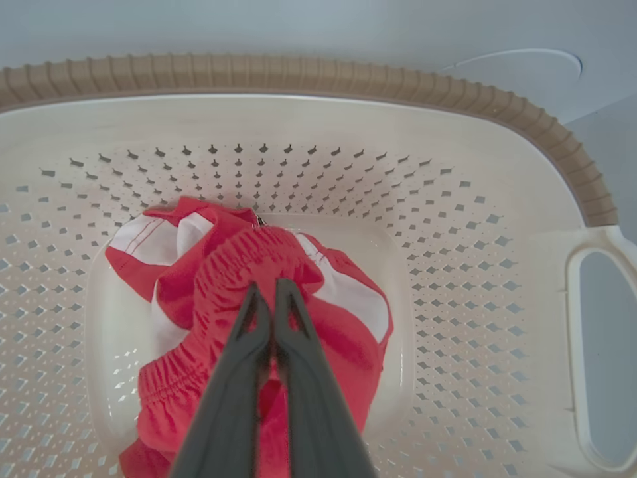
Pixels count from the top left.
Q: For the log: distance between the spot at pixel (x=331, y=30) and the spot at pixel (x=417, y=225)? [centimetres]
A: Somewhere around 11.6 cm.
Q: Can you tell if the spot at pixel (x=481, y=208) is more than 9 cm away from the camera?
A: Yep.
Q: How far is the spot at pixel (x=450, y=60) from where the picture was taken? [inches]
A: Close to 7.9 in.
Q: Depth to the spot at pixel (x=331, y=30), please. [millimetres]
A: The depth is 161 mm.
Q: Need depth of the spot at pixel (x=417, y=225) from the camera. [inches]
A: Estimated at 8.1 in.
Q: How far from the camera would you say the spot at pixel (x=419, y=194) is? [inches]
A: Roughly 7.6 in.
